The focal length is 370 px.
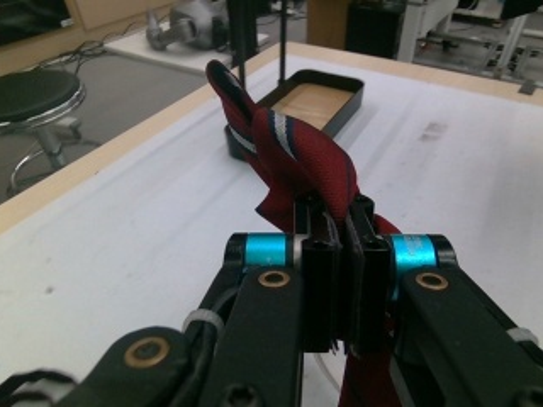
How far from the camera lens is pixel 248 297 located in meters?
0.066

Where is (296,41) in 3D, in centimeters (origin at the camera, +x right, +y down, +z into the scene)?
(17.5, -113.4, 256.5)

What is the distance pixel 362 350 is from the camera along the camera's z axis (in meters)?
0.082

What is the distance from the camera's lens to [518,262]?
0.288 metres

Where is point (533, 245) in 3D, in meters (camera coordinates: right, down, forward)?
(0.225, 0.036, 0.300)

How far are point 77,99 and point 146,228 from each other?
0.940 m

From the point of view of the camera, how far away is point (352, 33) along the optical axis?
2109 mm

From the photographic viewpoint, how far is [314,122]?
44.5 centimetres

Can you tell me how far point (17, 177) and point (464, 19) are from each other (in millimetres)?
3172

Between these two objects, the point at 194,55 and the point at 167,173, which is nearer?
the point at 167,173

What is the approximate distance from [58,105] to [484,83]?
104.9 cm

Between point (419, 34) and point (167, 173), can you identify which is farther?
point (419, 34)

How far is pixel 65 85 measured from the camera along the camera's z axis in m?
1.109

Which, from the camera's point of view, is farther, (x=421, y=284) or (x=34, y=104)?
(x=34, y=104)

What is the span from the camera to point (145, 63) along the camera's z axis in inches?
92.25

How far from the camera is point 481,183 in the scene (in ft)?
1.191

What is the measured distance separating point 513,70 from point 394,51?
720 mm
